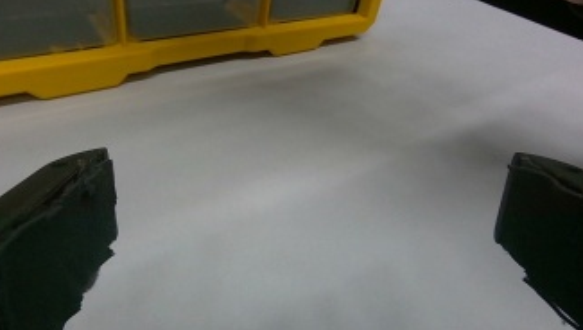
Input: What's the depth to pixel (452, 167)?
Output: ~26.8 cm
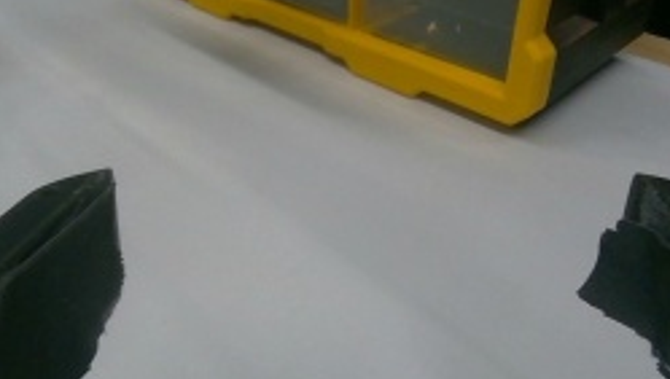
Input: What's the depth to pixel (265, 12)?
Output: ~43.2 cm
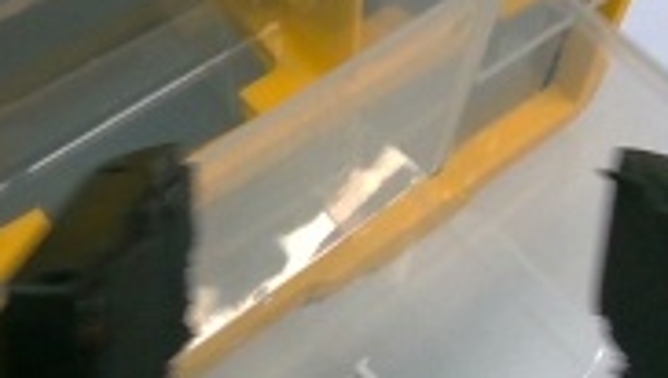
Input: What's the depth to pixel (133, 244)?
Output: ~8.0 cm
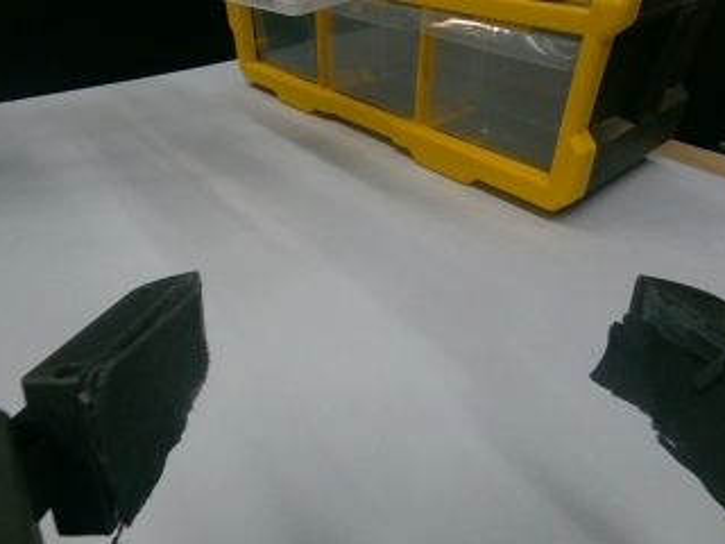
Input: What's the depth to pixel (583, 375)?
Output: ~21.4 cm
